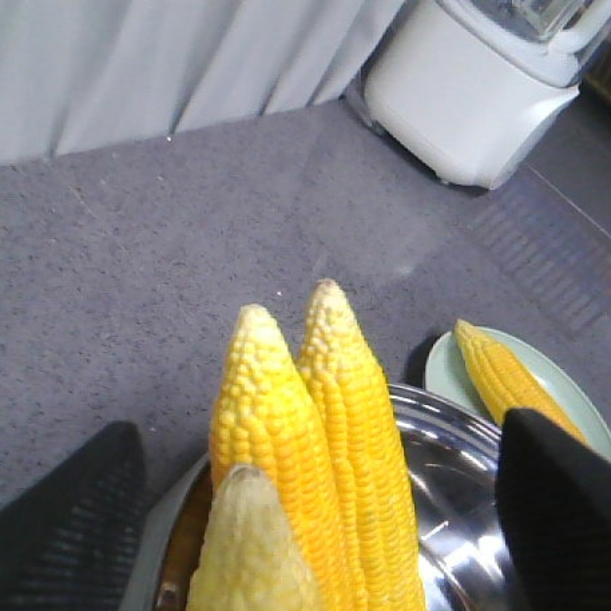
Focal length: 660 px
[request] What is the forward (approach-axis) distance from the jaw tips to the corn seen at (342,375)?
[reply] Around 5.2 inches forward.
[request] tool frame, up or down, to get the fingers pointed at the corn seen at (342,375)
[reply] It's down in the gripper's frame.
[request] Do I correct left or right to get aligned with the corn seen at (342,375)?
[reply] Hmm, right.
